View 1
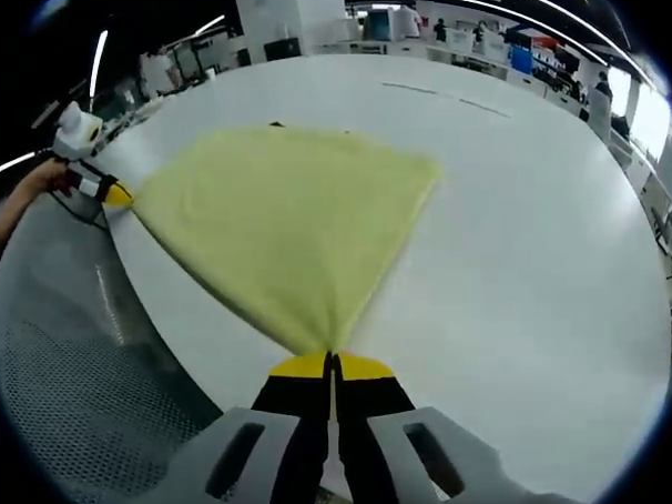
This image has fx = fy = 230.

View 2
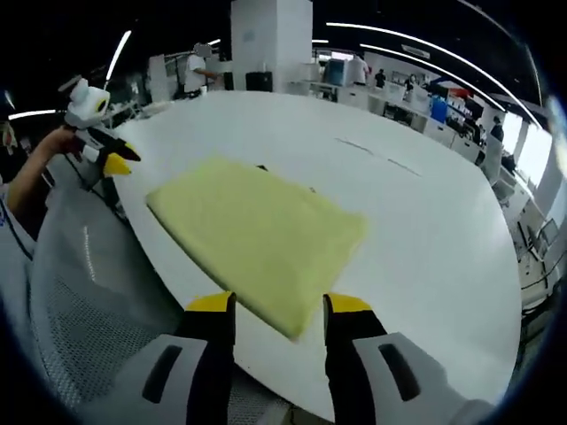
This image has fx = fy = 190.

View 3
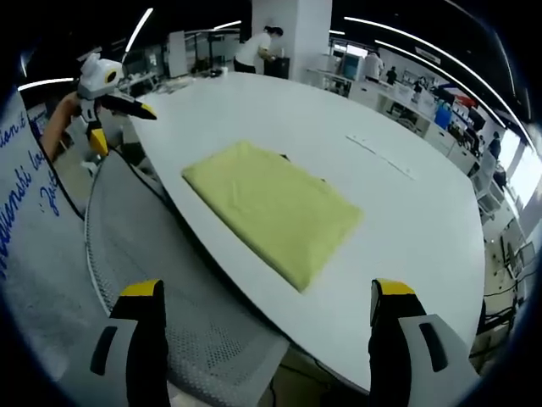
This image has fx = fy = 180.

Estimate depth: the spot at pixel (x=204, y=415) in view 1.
10.5 centimetres.
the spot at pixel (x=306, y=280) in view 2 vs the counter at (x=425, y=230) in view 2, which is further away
The counter at (x=425, y=230) in view 2.
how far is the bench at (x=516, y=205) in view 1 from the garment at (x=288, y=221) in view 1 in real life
21.1 centimetres.
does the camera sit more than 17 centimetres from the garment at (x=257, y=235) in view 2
Yes.
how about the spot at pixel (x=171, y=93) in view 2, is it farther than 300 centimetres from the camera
Yes.
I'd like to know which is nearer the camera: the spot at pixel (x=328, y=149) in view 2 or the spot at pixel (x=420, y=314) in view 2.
The spot at pixel (x=420, y=314) in view 2.
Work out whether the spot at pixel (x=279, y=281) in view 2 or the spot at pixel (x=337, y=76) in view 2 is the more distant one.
The spot at pixel (x=337, y=76) in view 2.
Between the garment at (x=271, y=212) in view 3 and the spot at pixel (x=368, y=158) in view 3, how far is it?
38.4 centimetres.
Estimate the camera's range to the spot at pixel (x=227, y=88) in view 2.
301.4 centimetres.
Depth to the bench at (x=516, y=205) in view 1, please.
17.3 centimetres.
